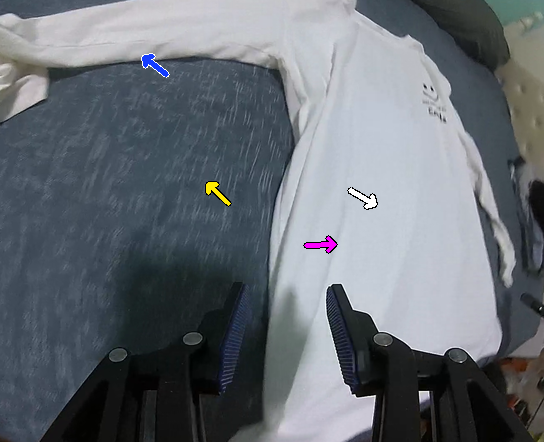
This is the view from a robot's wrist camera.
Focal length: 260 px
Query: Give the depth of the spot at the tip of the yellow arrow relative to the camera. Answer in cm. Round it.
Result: About 18 cm
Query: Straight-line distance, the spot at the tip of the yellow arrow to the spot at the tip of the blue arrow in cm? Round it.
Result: About 13 cm
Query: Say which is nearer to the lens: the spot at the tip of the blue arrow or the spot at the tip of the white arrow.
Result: The spot at the tip of the blue arrow
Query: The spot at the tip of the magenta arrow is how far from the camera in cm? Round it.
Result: About 22 cm
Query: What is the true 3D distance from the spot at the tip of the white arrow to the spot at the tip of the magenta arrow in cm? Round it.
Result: About 7 cm
